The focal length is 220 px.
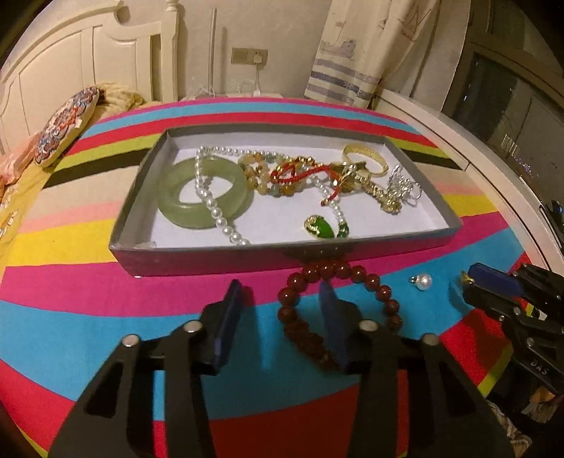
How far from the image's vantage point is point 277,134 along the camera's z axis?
0.243 meters

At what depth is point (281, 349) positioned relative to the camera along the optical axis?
112 mm

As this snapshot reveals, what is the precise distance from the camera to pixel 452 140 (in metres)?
0.376

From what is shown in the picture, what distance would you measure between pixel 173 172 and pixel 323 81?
81.2 centimetres

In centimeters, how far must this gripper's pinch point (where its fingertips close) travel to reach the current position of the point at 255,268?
2.2

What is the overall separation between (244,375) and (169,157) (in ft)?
0.730

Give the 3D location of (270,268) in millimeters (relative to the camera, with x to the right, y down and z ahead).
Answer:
(-7, 25, 144)

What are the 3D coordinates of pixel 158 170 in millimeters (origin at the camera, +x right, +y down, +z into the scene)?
(-121, -60, 182)

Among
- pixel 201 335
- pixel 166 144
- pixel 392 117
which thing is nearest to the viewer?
pixel 201 335

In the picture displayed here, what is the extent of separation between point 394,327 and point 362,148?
0.235 m

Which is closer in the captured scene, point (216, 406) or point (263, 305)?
point (216, 406)

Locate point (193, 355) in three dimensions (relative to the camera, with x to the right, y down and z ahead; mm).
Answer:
(-31, 43, 62)

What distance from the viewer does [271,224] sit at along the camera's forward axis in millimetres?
170

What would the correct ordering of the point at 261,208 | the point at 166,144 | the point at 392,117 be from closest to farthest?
1. the point at 261,208
2. the point at 166,144
3. the point at 392,117

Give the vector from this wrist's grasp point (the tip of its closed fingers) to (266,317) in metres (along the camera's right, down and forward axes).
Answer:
(-0.009, 0.017, -0.006)

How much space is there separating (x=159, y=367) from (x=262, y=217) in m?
0.132

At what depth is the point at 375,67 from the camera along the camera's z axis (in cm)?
48.1

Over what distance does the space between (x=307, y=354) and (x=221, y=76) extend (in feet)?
3.810

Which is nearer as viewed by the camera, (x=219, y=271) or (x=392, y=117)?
(x=219, y=271)

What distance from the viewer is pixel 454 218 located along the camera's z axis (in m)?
0.172

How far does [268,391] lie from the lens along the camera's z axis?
0.095 metres

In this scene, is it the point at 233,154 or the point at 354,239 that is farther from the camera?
the point at 233,154

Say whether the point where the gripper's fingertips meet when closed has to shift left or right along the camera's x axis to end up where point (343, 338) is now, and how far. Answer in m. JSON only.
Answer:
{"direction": "right", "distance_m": 0.024}

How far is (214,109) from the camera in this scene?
13.34 inches

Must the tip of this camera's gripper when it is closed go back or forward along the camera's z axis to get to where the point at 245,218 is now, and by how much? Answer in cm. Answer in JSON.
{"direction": "forward", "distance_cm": 4.0}

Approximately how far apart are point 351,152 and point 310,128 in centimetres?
6.7

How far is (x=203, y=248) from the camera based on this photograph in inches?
4.52
